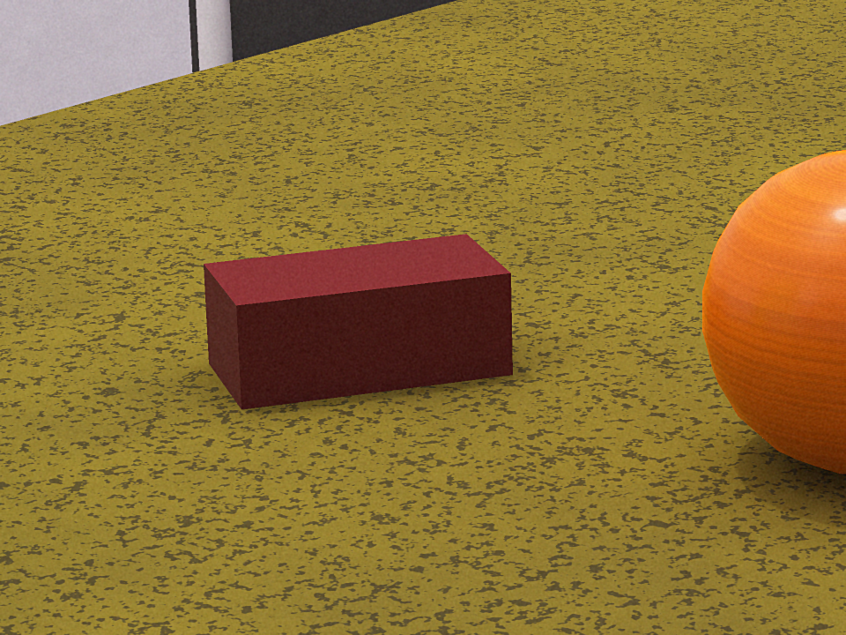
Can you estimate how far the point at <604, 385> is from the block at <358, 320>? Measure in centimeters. 5.8cm.
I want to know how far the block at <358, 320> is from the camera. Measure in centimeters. 62.6cm.
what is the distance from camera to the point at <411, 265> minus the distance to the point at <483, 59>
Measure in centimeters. -29.8cm.
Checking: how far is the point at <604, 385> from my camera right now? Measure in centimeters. 63.3cm.
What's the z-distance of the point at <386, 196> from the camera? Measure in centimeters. 78.5cm.
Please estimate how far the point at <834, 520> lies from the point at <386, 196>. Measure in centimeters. 25.8cm.
